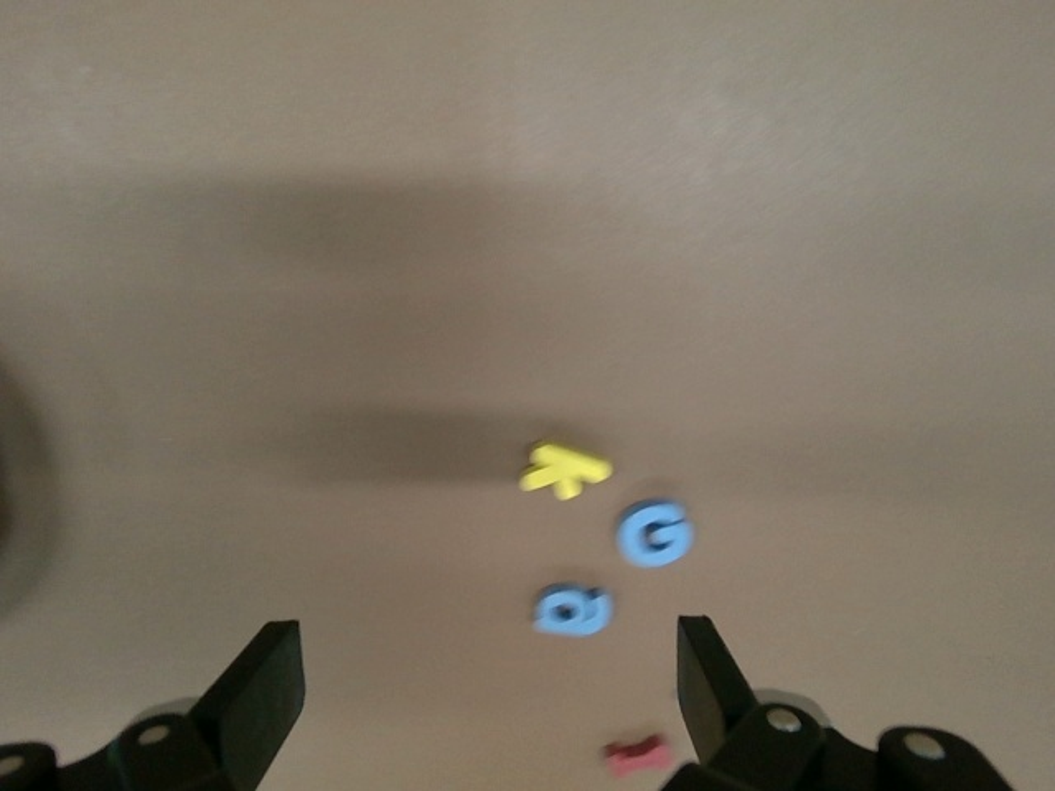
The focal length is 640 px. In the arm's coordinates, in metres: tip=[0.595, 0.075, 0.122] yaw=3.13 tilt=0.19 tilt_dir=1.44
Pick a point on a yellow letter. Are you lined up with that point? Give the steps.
Yellow letter: at (561, 470)
Spot straight below the gripper: (510, 446)
Offset right in the picture ≈ 0.022 m
Offset up in the picture ≈ -0.009 m
Picture right, in the arm's axes = (cos(yaw), sin(yaw)) = (cos(3.13), sin(3.13)) = (-1.000, 0.012)
Picture up, in the arm's axes = (-sin(yaw), cos(yaw)) = (-0.012, -1.000)
Move = offset right × picture right + offset up × picture up = 0.022 × (-1.000, 0.012) + (-0.009) × (-0.012, -1.000) = (-0.022, 0.009) m
New position = tip + move = (0.595, 0.075) + (-0.022, 0.009) = (0.573, 0.084) m
Length of the move = √((-0.022)² + 0.009²) = 0.024 m
Lined up (within 0.02 m)? 0.024 ≥ 0.02, so no
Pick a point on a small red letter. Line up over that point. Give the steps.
Small red letter: at (635, 755)
Spot straight below the gripper: (510, 446)
Offset right in the picture ≈ 0.063 m
Offset up in the picture ≈ -0.176 m
Picture right, in the arm's axes = (cos(yaw), sin(yaw)) = (cos(3.13), sin(3.13)) = (-1.000, 0.012)
Picture up, in the arm's axes = (-sin(yaw), cos(yaw)) = (-0.012, -1.000)
Move = offset right × picture right + offset up × picture up = 0.063 × (-1.000, 0.012) + (-0.176) × (-0.012, -1.000) = (-0.061, 0.177) m
New position = tip + move = (0.595, 0.075) + (-0.061, 0.177) = (0.534, 0.252) m
Length of the move = √((-0.061)² + 0.177²) = 0.187 m
Already lined up (within 0.02 m)? 0.187 ≥ 0.02, so no
